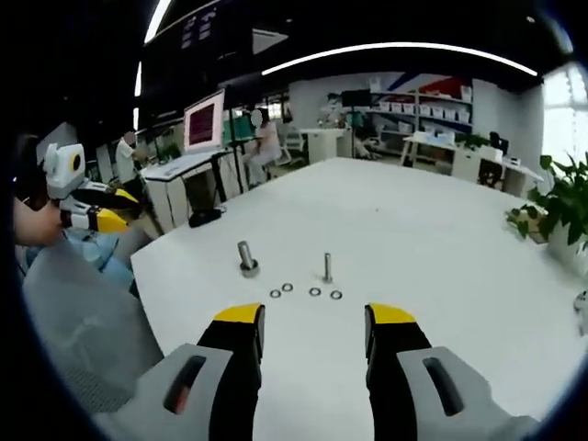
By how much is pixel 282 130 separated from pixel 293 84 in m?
4.26

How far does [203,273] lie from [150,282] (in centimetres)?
14.7

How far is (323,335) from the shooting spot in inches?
9.05

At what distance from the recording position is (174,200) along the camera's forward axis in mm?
1782

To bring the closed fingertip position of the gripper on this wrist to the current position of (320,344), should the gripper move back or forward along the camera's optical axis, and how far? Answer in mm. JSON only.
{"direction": "forward", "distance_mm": 90}

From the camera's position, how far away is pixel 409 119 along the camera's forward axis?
409.9 centimetres

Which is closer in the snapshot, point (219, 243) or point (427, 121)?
point (219, 243)

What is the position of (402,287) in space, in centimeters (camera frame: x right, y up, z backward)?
(16.1, -11.4, -28.7)

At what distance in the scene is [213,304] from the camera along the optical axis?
10.99 inches

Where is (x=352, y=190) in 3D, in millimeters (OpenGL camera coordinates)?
(160, 104, -678)

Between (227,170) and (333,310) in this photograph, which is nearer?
(333,310)

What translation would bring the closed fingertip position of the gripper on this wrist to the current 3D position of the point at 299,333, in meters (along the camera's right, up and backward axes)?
(-0.022, -0.102, -0.107)

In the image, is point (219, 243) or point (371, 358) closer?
point (371, 358)

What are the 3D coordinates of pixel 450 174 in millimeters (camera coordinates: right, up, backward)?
(2168, 692, -2303)

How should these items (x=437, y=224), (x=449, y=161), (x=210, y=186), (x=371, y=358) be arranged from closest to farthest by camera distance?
(x=371, y=358) → (x=437, y=224) → (x=210, y=186) → (x=449, y=161)

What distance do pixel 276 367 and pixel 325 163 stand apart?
3.300 feet

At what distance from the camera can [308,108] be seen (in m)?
5.63

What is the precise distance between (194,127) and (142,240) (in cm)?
57.5

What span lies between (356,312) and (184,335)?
272mm

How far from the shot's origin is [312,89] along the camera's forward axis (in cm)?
528.9

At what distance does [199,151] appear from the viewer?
71.8 cm

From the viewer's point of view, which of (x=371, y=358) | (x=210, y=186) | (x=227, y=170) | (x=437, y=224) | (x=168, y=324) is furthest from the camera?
(x=210, y=186)

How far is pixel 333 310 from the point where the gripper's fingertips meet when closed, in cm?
16.4

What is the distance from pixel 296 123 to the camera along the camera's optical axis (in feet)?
20.22

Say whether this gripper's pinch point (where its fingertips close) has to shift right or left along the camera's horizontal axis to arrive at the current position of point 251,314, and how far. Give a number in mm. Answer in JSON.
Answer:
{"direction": "left", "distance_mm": 40}

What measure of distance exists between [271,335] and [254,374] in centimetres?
19.9

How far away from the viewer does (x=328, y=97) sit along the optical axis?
16.891 feet
